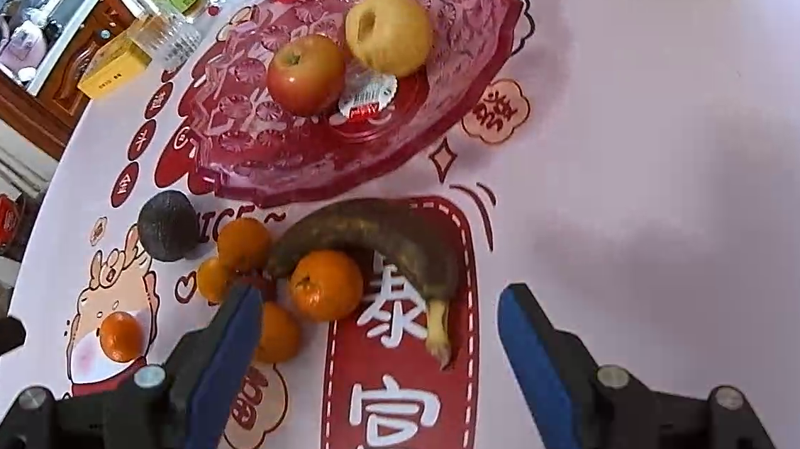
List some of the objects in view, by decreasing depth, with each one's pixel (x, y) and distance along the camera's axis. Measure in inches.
small yellow box: [121, 59], 24.1 in
red apple: [306, 76], 13.0 in
dark avocado: [168, 224], 12.6 in
orange fruit: [120, 333], 12.0 in
orange fruit: [214, 279], 11.6 in
orange fruit: [243, 246], 11.4 in
orange fruit: [280, 341], 9.8 in
brown banana: [396, 231], 9.8 in
orange fruit: [325, 285], 9.6 in

